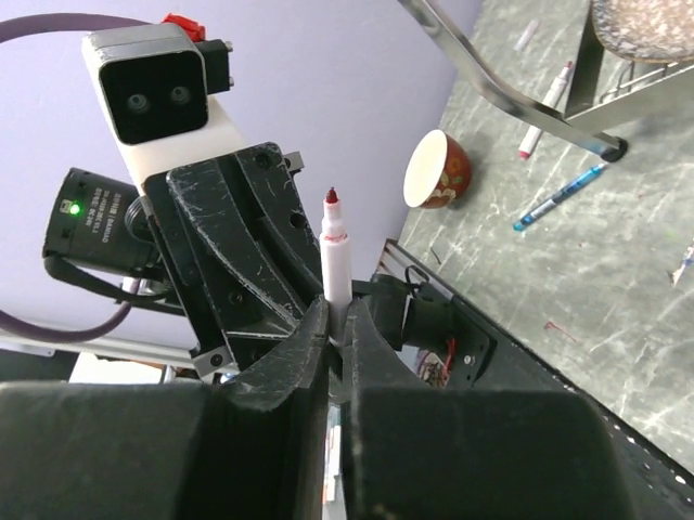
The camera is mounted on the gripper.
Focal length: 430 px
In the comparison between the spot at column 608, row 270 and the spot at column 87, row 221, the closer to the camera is the spot at column 87, row 221.
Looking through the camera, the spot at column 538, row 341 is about 42.7 centimeters away.
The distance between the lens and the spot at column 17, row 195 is 66.0 centimeters.
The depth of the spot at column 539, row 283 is 44.4 centimeters.
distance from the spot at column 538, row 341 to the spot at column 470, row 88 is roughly 44.2 centimeters
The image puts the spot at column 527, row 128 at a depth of 52.2 centimeters.
